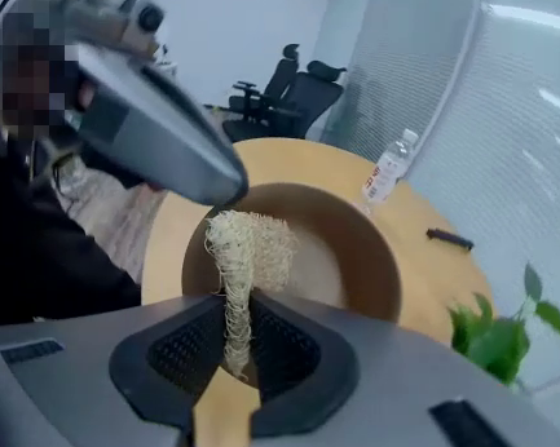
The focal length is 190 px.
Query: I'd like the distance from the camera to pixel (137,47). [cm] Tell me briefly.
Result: Looking through the camera, pixel (137,47) is about 6.5 centimetres away.
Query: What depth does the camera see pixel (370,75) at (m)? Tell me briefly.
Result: Along the camera's viewing axis, pixel (370,75) is 1.202 metres out.
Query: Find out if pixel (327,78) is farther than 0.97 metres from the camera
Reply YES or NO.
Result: YES
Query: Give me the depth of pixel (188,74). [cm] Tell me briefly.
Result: From the viewpoint of this photo, pixel (188,74) is 209.6 centimetres away.
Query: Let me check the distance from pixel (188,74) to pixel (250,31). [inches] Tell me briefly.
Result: As the crow flies, pixel (188,74) to pixel (250,31) is 42.5 inches.
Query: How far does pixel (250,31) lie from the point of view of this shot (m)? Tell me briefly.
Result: From the viewpoint of this photo, pixel (250,31) is 1.797 metres away.
